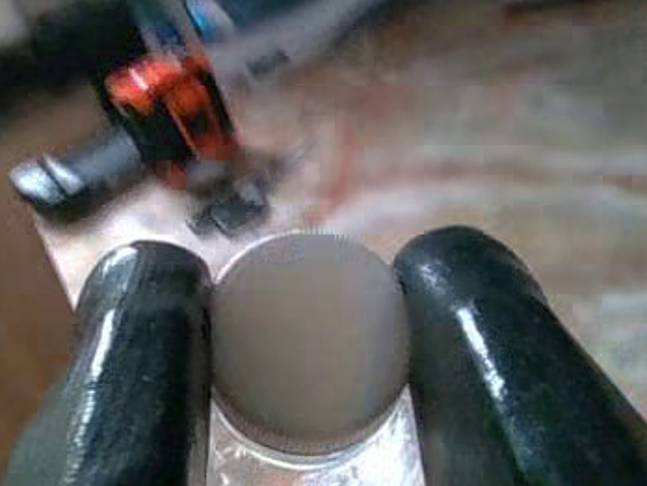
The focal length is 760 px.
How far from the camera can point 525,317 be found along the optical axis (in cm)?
7.9

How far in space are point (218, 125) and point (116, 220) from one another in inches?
4.67

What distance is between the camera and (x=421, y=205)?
1.583 feet

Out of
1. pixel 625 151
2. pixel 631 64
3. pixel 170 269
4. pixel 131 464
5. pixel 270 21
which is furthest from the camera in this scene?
pixel 270 21

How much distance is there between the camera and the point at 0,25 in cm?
94.2

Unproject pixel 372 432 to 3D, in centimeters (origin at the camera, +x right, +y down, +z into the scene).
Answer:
(0.6, 2.4, 9.7)

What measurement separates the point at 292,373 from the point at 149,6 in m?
0.979

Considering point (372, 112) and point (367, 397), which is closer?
point (367, 397)

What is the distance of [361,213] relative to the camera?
0.498 metres

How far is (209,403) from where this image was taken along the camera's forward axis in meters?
0.087

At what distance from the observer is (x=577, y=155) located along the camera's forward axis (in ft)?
1.557

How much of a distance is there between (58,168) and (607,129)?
18.27 inches

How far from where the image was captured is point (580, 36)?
24.73 inches

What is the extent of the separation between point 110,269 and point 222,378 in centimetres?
2.0

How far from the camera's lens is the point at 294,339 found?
9.6 centimetres

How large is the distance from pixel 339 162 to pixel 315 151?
4.2cm

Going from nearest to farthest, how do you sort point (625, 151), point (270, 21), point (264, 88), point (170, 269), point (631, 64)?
point (170, 269)
point (625, 151)
point (631, 64)
point (264, 88)
point (270, 21)

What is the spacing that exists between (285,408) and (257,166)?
536 mm

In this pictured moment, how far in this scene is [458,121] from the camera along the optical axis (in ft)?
1.859

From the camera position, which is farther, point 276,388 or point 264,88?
point 264,88

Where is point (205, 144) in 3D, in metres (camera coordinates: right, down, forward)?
(-0.103, -0.084, 0.637)

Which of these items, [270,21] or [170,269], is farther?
[270,21]

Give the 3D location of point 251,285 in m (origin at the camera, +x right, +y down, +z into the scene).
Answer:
(-0.010, 0.005, 0.097)
